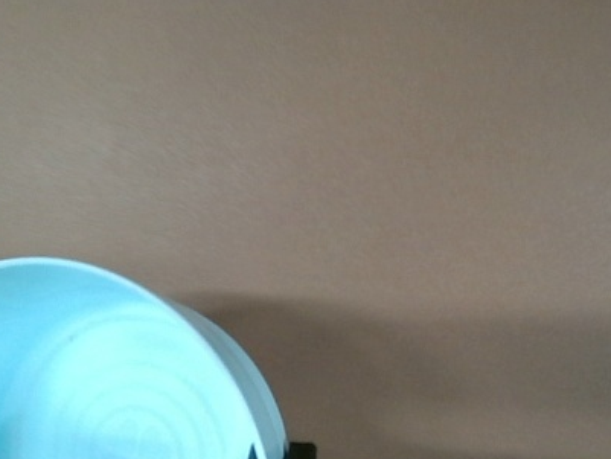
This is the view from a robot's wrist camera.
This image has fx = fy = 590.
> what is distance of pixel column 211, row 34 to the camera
21.8 centimetres or so.
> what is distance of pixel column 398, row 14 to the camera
21.1 centimetres or so.
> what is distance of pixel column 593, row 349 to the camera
19.8 centimetres or so.
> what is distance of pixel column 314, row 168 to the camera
21.1 centimetres or so.
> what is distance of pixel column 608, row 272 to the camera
19.9 centimetres or so.
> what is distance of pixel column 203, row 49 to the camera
21.8 centimetres or so.
